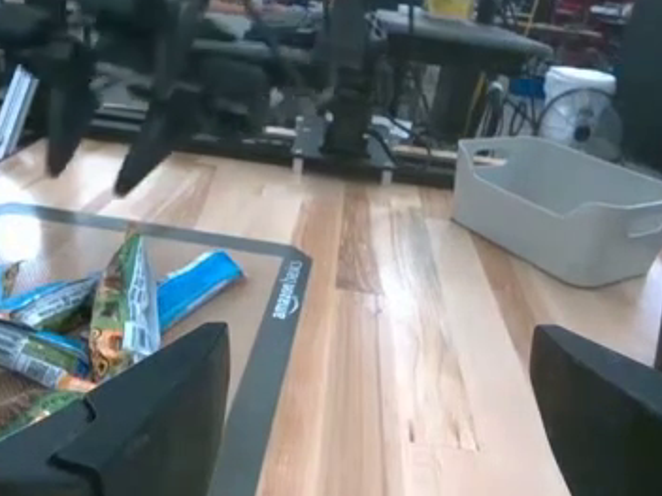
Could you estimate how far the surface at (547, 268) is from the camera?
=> 56.2 centimeters
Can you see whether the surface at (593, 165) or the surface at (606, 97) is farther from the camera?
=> the surface at (606, 97)
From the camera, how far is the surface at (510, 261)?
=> 58.2 centimeters
